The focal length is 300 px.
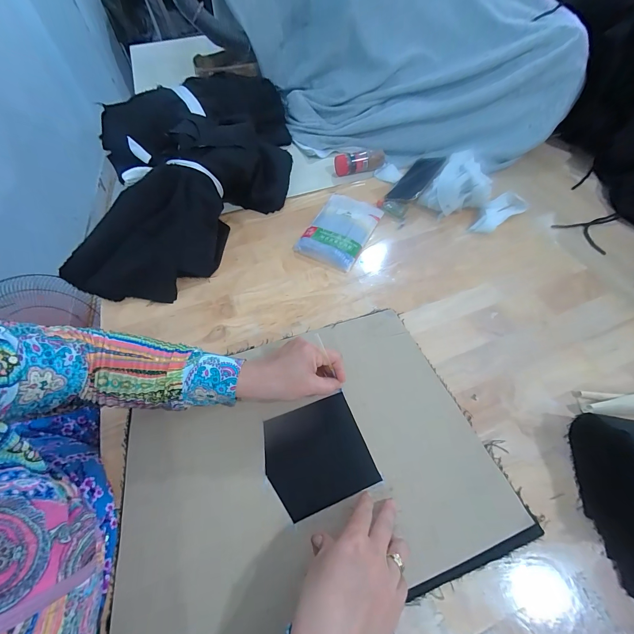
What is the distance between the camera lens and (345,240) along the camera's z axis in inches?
21.56

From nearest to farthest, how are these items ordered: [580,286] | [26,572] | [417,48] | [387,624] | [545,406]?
[26,572] → [387,624] → [545,406] → [580,286] → [417,48]

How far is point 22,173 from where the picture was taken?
1633 millimetres

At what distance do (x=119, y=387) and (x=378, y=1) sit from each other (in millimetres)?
837

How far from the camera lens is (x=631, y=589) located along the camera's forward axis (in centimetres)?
29.8

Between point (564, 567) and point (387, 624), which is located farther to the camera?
point (564, 567)

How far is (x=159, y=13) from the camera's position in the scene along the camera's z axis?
1.891 m

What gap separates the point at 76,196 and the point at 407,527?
85.18 inches

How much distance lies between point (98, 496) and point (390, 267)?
1.663 feet

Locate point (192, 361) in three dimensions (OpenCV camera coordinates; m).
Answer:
(-0.141, 0.051, 0.339)

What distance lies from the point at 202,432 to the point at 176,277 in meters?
0.275

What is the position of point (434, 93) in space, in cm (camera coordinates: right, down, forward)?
(25.9, -49.5, 66.2)

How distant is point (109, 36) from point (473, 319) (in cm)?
262.5

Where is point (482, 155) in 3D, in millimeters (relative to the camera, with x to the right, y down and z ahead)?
(365, -356, 661)

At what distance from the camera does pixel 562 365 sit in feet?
1.399

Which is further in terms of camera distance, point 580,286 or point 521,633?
point 580,286

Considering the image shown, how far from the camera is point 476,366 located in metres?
0.429

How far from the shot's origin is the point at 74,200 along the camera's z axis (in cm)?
166.9

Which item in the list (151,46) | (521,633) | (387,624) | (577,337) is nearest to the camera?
(387,624)

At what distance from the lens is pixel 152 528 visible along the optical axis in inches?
12.80

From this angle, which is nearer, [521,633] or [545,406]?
[521,633]

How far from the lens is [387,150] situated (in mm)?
704

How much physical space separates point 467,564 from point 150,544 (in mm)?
333
